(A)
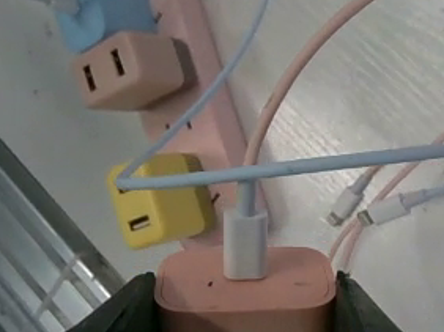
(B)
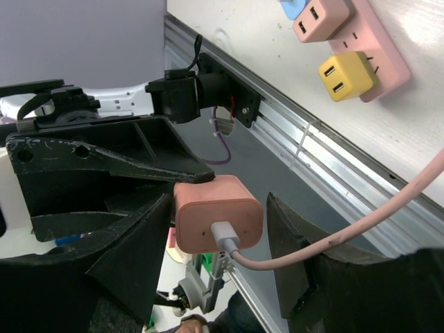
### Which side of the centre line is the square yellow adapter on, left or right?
right

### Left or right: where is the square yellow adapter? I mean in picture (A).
left

